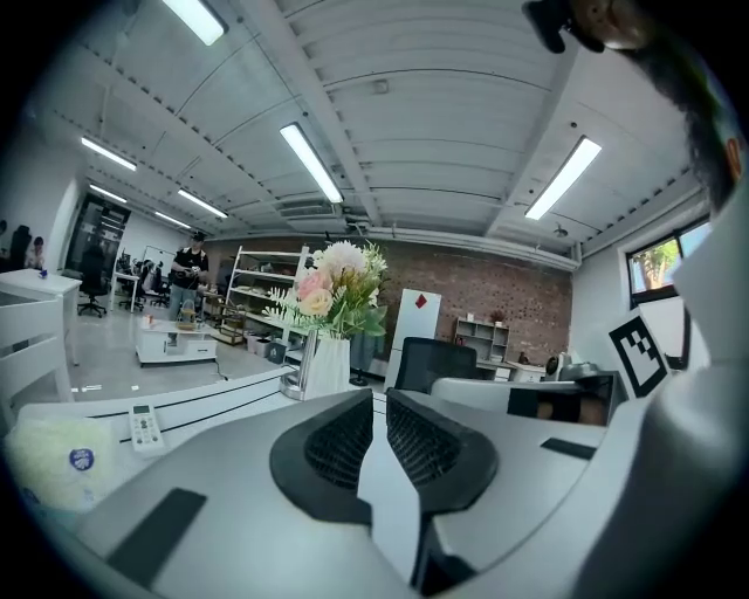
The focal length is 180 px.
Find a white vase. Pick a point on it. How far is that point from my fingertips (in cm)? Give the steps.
Where the fingertips would meet: pixel (389, 382), depth ≈ 11.0 cm
White vase: pixel (331, 363), depth ≈ 25.4 cm
Ahead = object depth − fingertip depth = 25.4 − 11.0 = 14.4 cm
Right of the fingertips ≈ -7.7 cm
Down from the fingertips ≈ 4.0 cm
Total distance = √(ahead² + right² + down²) = √(14.4² + (-7.7)² + 4.0²) = 16.8 cm
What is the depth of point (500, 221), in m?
2.066
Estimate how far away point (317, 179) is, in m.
1.755
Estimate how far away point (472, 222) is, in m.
2.536
